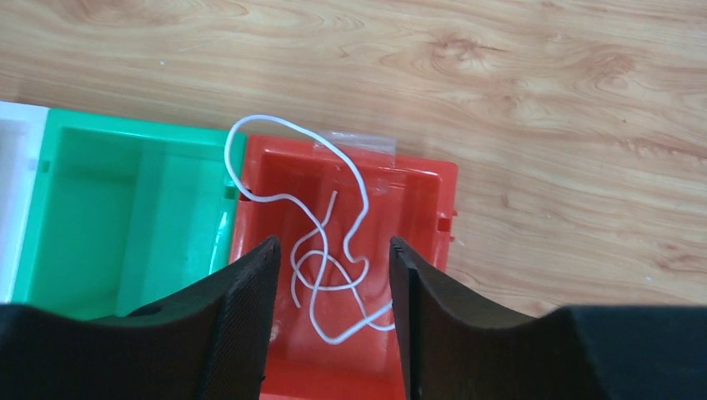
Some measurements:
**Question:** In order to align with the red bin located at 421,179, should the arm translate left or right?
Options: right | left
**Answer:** right

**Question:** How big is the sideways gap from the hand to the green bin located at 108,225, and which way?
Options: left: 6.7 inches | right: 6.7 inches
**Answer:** left: 6.7 inches

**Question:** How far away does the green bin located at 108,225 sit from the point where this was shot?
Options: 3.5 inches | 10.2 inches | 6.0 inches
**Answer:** 10.2 inches

